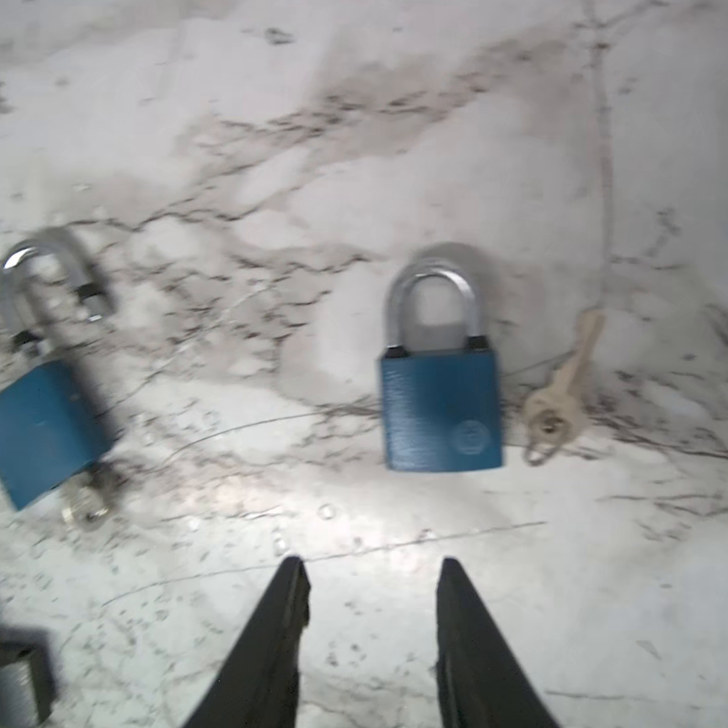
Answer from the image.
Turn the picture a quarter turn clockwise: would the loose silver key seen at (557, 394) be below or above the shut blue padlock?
below
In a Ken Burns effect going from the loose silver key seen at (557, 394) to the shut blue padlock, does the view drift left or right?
left
